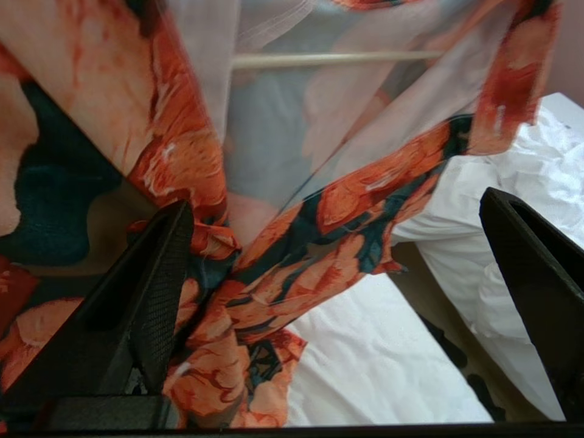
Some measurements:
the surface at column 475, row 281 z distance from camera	106cm
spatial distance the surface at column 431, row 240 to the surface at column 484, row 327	30cm
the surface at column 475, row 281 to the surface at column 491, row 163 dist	33cm
